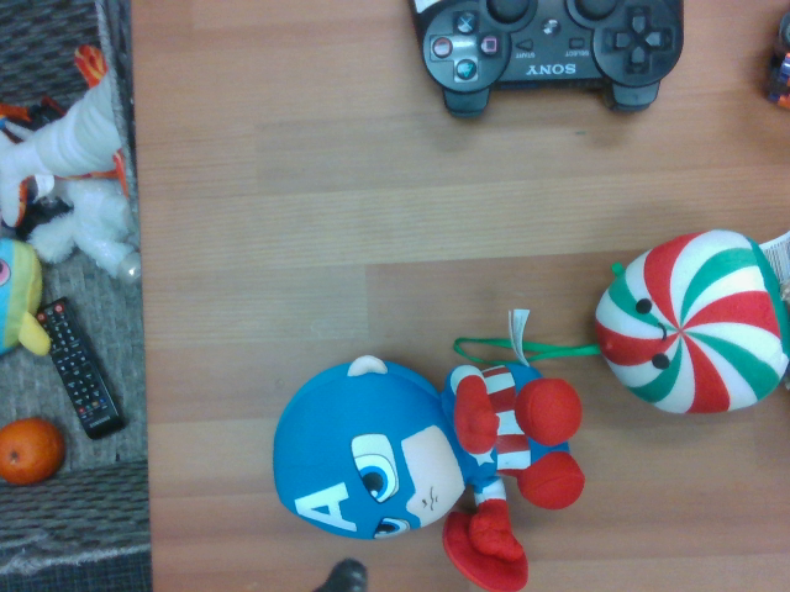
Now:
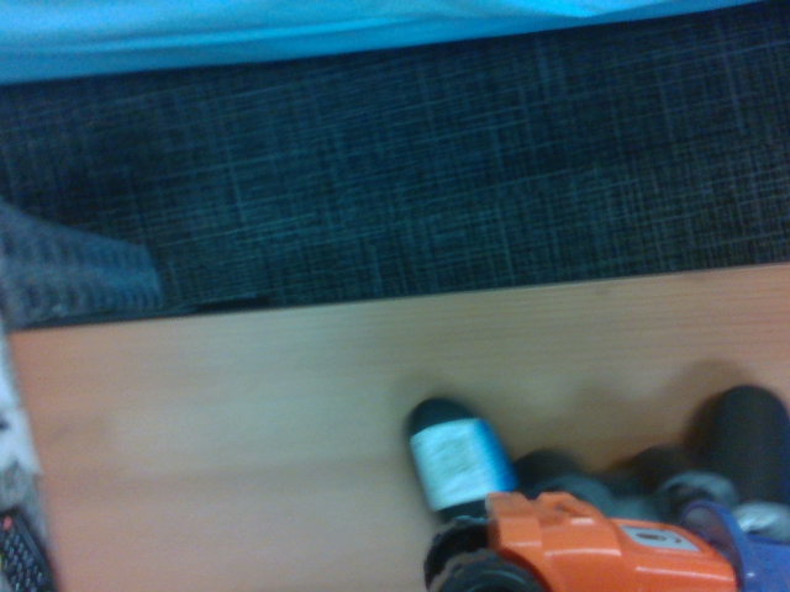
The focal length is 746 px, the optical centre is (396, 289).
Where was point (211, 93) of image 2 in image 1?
out of view
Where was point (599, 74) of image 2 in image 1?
out of view
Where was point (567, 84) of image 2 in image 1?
out of view
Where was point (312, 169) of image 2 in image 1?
hidden
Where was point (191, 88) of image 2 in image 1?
out of view
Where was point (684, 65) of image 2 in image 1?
out of view
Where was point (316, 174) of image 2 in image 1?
hidden
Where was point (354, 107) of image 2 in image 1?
out of view
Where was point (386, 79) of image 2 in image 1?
out of view
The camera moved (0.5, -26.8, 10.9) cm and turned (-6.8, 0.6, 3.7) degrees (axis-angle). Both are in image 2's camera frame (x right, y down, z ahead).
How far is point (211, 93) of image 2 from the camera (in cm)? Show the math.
Same point in image 1: out of view, so can't triangulate
Depth ~ 70.5 cm
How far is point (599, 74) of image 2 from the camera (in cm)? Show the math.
Same point in image 1: out of view, so can't triangulate
Depth ~ 69.3 cm
